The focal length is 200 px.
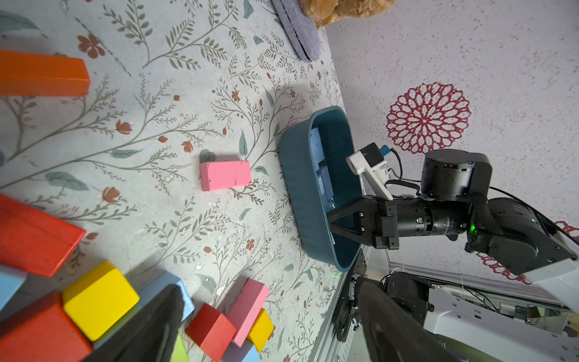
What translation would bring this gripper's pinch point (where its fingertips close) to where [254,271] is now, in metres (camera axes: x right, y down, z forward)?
(-0.028, 0.065, 0.176)

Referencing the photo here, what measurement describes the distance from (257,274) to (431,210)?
26.5 centimetres

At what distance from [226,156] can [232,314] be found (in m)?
0.172

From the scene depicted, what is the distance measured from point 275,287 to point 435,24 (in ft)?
1.963

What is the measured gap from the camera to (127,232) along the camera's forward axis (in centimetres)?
17.1

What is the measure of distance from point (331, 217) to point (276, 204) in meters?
0.094

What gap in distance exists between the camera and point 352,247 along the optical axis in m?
0.372

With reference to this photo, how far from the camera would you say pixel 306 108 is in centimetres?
40.8

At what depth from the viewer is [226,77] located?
262 millimetres

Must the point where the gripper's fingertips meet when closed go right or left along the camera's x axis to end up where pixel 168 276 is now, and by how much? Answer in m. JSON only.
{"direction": "left", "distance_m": 0.095}

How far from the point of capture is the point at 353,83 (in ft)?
1.903

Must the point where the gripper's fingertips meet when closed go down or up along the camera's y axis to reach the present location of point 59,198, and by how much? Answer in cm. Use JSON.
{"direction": "up", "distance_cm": 3.8}

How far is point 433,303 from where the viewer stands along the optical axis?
38.4 centimetres

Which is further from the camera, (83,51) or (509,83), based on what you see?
(509,83)

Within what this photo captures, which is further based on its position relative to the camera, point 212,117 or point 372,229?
point 372,229

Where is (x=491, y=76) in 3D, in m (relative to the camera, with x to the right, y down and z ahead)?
(0.465, -0.207, 0.434)

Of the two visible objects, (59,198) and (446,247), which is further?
(446,247)

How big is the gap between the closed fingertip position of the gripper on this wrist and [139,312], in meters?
0.055

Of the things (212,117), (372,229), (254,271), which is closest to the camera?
(212,117)

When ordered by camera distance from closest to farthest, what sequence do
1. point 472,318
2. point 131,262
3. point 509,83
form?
1. point 131,262
2. point 472,318
3. point 509,83

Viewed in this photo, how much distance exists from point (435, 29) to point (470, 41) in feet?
0.240

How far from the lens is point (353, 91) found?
1.933 feet

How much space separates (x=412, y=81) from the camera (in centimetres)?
50.8

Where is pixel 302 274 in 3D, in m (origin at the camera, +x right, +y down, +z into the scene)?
(0.048, 0.156, 0.353)

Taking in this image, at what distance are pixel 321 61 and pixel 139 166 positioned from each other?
1.467 feet

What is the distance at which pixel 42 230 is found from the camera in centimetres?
12.5

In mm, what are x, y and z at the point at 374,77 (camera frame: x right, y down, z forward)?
(269, -258, 545)
